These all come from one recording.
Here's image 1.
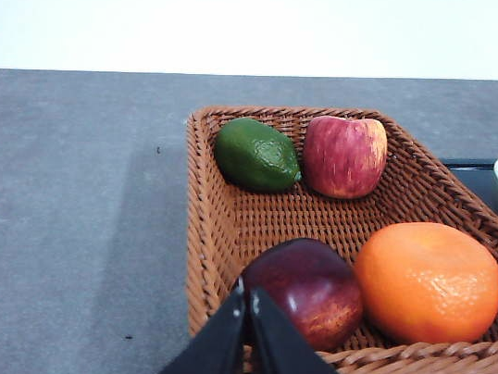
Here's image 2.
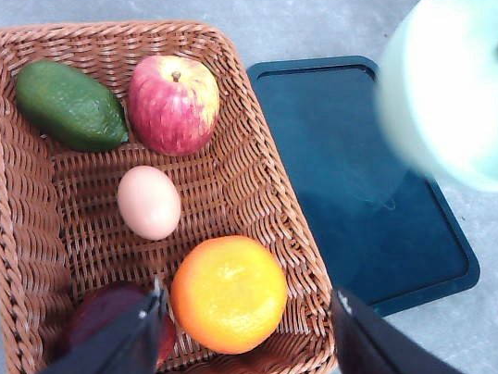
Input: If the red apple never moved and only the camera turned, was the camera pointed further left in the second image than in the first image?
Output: no
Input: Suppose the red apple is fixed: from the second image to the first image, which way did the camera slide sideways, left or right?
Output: left
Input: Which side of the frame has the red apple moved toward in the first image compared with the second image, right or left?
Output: right
